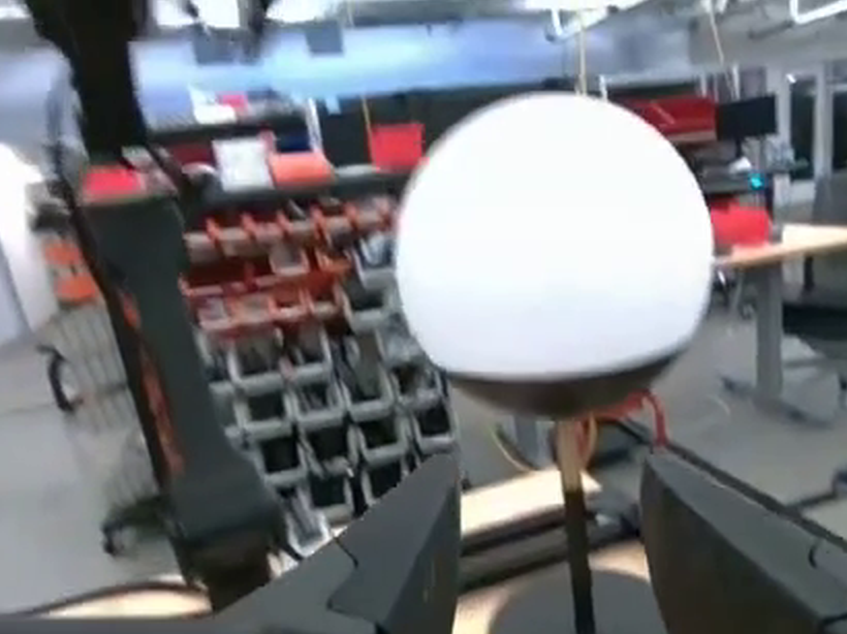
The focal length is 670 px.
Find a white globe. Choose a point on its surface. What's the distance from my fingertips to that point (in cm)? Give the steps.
Where the fingertips would meet: pixel (546, 480), depth ≈ 10.9 cm
White globe: pixel (554, 240), depth ≈ 35.4 cm
Forward = object depth − fingertip depth = 35.4 − 10.9 = 24.5 cm
Right of the fingertips ≈ 2.8 cm
Down from the fingertips ≈ -8.5 cm
Straight-line distance = √(forward² + right² + down²) = √(24.5² + 2.8² + (-8.5)²) = 26.1 cm
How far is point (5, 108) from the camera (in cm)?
456.0
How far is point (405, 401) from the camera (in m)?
2.22
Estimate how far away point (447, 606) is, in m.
0.09
